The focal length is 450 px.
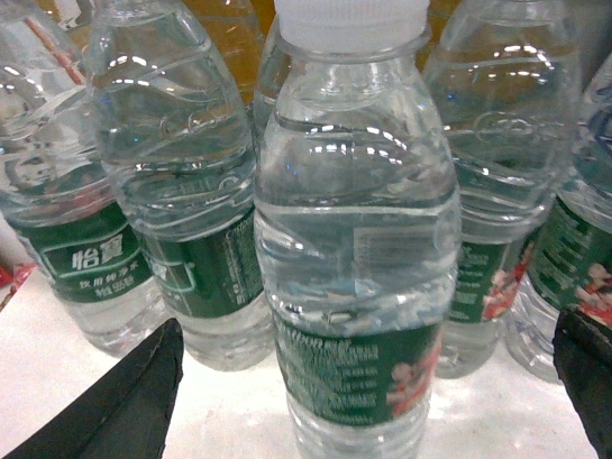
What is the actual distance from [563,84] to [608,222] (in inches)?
2.36

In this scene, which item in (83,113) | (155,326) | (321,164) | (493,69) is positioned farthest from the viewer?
(155,326)

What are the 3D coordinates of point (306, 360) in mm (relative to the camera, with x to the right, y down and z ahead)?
(0, 39, 132)

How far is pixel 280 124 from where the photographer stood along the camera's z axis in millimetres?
110

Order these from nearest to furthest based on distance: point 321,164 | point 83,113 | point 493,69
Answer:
point 321,164 → point 493,69 → point 83,113

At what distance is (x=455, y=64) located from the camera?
150 millimetres

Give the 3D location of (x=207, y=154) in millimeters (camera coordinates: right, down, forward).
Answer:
(-38, -29, 176)

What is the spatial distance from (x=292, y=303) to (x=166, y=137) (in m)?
0.087

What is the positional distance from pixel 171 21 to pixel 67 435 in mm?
137

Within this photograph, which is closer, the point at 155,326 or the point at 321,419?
the point at 321,419

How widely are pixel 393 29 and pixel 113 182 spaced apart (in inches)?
5.49

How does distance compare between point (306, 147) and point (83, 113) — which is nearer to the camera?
point (306, 147)

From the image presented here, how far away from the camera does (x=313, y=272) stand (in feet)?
0.383

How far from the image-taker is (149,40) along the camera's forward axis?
156 millimetres

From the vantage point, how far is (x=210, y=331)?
0.778 feet

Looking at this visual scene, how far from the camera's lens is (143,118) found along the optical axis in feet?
0.544

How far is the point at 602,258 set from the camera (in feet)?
0.586

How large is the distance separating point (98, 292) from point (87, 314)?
0.071 feet

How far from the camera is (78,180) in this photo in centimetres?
19.6

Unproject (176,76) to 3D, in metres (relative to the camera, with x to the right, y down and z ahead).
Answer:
(-0.046, -0.055, 0.162)

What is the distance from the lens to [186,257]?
0.641ft

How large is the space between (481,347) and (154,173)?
182 millimetres

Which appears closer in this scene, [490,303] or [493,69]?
[493,69]
